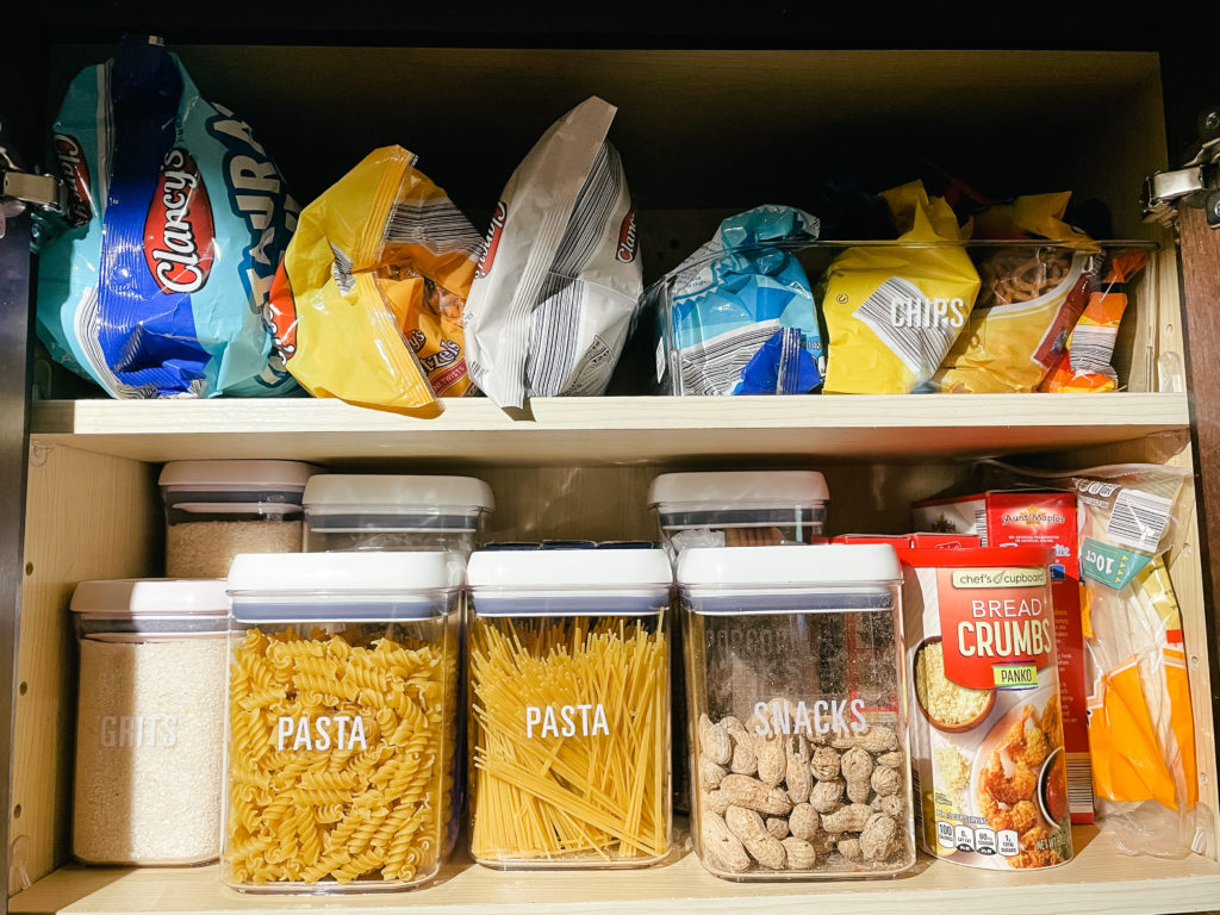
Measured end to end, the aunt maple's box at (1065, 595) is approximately 21.8 centimetres.
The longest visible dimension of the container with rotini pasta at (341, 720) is 17.9 centimetres.
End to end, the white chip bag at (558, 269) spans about 17.4 centimetres.
